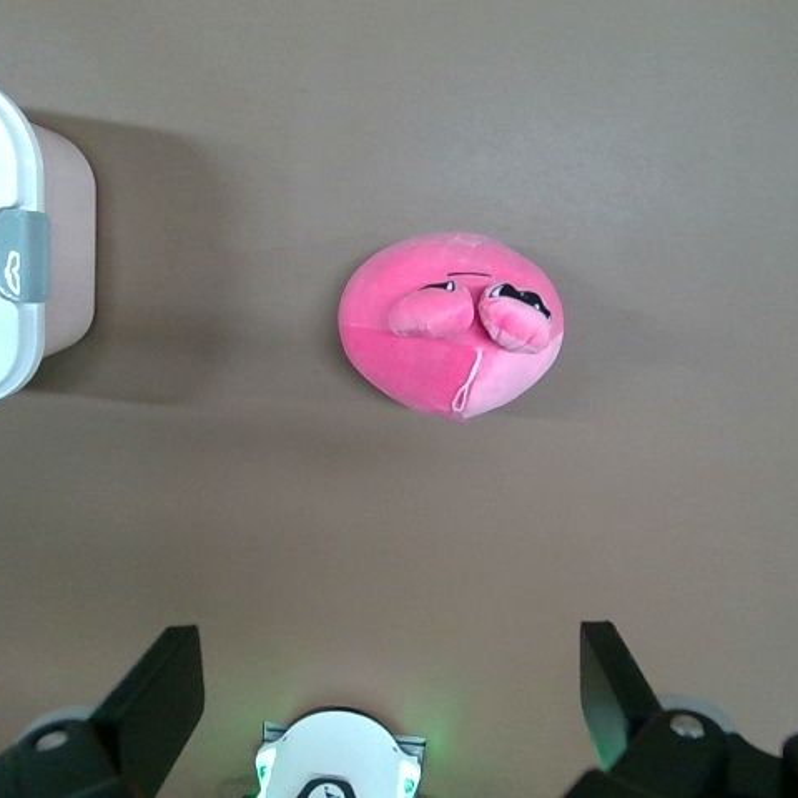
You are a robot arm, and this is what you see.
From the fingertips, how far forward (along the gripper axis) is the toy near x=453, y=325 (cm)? around 27.5 centimeters
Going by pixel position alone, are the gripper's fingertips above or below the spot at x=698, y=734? above
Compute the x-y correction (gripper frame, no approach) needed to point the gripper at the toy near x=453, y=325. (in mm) right by 26 millimeters, up by 79 millimeters
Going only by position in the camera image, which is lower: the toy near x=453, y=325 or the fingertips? the fingertips
